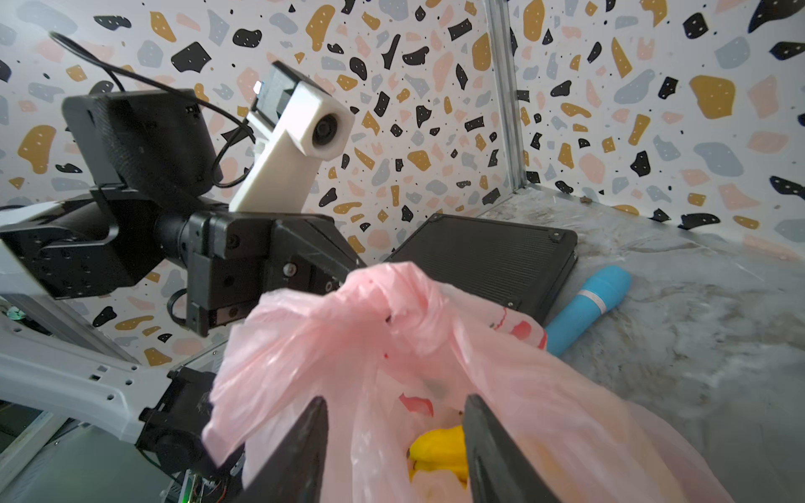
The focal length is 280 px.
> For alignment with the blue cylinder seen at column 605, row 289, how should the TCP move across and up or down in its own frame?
10.8 in to the right / 4.8 in down
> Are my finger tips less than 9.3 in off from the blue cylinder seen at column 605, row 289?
no
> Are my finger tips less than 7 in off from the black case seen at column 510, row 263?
no
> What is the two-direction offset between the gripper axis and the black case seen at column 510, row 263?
6.8 in to the right / 4.9 in down
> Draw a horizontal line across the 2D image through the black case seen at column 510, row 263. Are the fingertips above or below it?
below
